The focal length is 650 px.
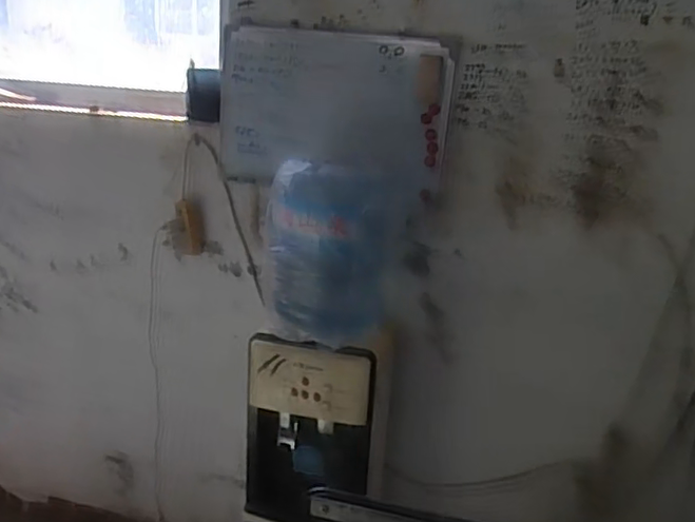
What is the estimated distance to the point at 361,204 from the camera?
4.707 ft

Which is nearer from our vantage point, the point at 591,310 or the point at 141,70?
the point at 591,310

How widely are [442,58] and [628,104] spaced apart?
450 millimetres

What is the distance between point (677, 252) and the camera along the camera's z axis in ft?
5.09

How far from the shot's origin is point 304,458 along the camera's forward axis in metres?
1.70

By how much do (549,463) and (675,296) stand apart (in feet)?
1.75

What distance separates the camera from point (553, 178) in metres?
1.59

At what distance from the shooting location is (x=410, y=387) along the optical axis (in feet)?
5.90

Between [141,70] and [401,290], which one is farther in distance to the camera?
[141,70]

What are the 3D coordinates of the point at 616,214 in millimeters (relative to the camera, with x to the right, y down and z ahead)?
(644, -111, 1565)

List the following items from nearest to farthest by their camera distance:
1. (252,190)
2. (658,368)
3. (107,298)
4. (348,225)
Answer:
(348,225), (658,368), (252,190), (107,298)

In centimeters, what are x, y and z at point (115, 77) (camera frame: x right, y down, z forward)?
(-73.6, -58.2, 206.7)

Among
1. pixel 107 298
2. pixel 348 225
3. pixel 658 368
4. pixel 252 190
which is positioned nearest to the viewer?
pixel 348 225

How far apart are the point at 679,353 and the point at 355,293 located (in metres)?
0.81

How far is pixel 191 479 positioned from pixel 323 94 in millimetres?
1204

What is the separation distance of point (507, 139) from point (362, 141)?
0.36 metres

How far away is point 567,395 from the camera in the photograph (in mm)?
1665

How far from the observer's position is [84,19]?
6.790 feet

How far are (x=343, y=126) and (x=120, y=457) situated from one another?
1336 mm

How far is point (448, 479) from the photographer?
1.80 m

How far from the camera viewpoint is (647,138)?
60.36 inches

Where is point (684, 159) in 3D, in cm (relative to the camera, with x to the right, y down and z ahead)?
(78.0, -23.4, 151.2)

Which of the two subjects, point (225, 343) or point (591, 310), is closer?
point (591, 310)
